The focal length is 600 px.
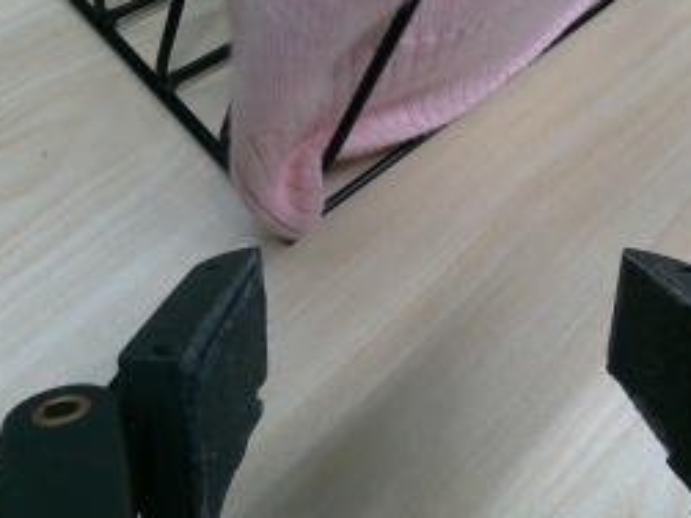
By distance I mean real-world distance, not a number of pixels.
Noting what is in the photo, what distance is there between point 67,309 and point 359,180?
87 mm

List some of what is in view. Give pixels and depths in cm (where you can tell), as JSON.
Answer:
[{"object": "cloth", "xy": [403, 53]}, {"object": "rack", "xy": [136, 53], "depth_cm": 19.5}]

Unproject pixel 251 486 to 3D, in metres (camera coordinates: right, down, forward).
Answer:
(-0.022, 0.055, 0.146)

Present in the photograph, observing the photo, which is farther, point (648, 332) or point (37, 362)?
point (37, 362)

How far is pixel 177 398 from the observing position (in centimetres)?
7.0

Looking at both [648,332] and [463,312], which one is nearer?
[648,332]

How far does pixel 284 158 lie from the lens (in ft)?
0.451

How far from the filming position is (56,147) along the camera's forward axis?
17.9 cm

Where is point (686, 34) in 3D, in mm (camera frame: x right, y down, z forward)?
(131, -86, 218)

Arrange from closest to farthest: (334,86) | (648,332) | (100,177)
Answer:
(648,332)
(334,86)
(100,177)

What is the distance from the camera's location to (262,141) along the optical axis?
130mm

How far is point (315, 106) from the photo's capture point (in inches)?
5.04

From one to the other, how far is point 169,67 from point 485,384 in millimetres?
138

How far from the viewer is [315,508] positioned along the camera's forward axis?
145 millimetres

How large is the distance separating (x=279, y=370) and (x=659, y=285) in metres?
0.099

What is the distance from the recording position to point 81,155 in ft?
0.587

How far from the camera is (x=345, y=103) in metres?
0.142
